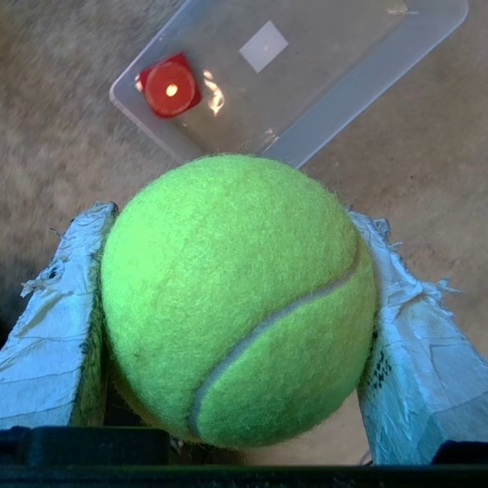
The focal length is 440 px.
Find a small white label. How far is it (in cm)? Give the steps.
Location: (266, 45)
Endpoints: (248, 62), (278, 32)
Apparent span = sqrt((278 - 248)**2 + (62 - 32)**2) = 42 px
Real span ~ 4.2 cm
Depth = focal length * real span / apparent span = 440 * 4.2 / 42 = 44.0 cm
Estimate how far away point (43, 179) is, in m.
0.500
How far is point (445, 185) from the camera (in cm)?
51.7
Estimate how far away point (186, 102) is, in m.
0.415
